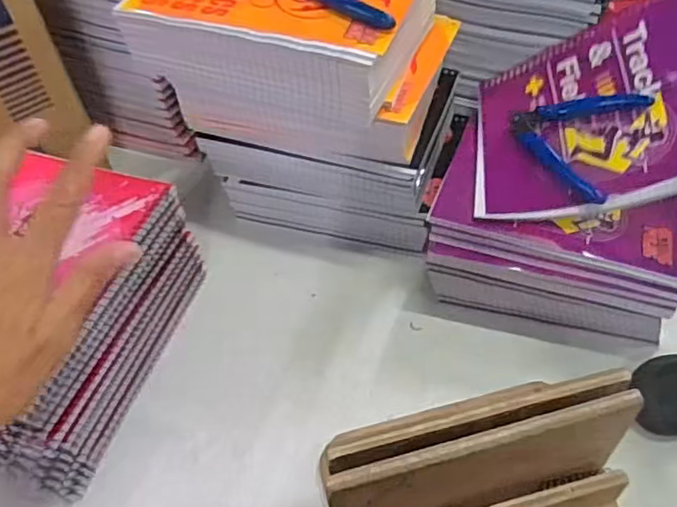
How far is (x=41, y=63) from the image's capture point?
53.4 centimetres

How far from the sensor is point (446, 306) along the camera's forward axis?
0.54 metres

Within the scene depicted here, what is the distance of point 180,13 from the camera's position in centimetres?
45.2

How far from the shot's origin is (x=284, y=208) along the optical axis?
58.9 centimetres

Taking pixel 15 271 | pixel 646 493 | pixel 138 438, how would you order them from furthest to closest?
pixel 138 438, pixel 646 493, pixel 15 271

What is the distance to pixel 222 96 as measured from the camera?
19.69 inches

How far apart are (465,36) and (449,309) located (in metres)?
0.25

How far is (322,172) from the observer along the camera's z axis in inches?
20.91

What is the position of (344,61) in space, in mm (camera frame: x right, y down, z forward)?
(6, -128, 413)

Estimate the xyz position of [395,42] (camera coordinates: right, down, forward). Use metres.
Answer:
(0.042, -0.149, 0.433)

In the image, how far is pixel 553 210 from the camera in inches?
17.68

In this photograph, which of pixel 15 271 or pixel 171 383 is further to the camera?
pixel 171 383

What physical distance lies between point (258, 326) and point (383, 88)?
23.2 cm

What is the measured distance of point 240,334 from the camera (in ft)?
1.76

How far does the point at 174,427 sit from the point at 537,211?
0.33 metres

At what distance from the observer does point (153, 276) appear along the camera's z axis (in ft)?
1.63

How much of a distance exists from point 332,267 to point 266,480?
20.4cm

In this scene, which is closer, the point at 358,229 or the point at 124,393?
the point at 124,393

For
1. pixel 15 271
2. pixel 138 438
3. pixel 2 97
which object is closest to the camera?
pixel 15 271

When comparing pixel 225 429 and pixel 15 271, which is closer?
pixel 15 271

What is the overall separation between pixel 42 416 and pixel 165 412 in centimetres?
9.5

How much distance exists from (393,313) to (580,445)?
0.22 m

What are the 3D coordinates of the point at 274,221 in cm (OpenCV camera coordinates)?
(-6.0, -3.0, 60.8)
